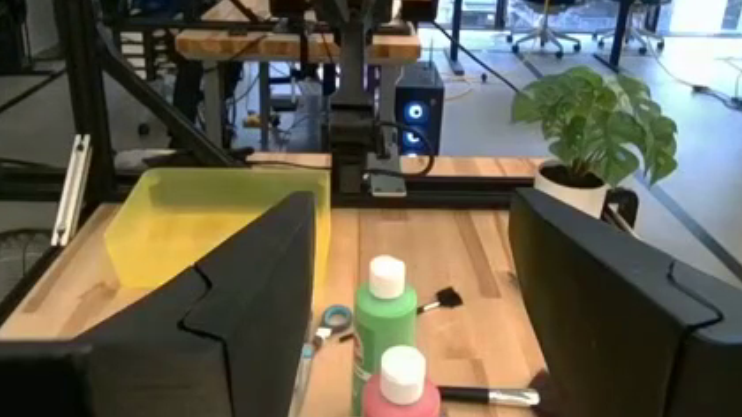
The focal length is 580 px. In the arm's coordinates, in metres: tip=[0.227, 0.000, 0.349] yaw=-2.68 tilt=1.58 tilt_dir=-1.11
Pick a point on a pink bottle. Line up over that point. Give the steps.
Pink bottle: at (400, 393)
Spot straight below the gripper: below the image
Error right in the image ~ 0.008 m
Error up in the image ~ 0.171 m
Image right, in the arm's axes = (cos(yaw), sin(yaw)) = (cos(-2.68), sin(-2.68)) = (-0.895, -0.445)
Image up, in the arm's axes = (-sin(yaw), cos(yaw)) = (0.445, -0.895)
Move = error right * image right + error up * image up = 0.008 * (-0.895, -0.445) + 0.171 * (0.445, -0.895) = (0.069, -0.157) m
Goal = tip + move = (0.227, 0.000) + (0.069, -0.157) = (0.296, -0.157) m
Distance to move = sqrt(0.069**2 + (-0.157)**2) = 0.171 m
Lined up already (within 0.02 m)? 0.171 >= 0.02, so no
